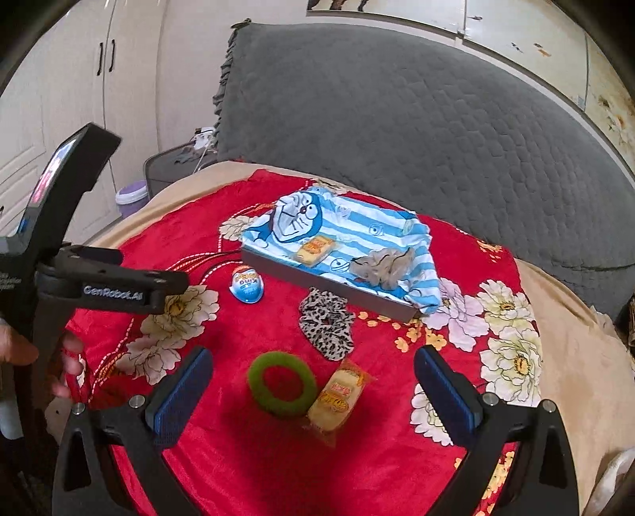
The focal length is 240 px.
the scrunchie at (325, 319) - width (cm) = 6.9
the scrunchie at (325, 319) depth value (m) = 0.314
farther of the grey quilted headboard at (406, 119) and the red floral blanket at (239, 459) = grey quilted headboard
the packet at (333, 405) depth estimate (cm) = 23.2
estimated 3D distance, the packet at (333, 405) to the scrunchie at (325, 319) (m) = 0.115
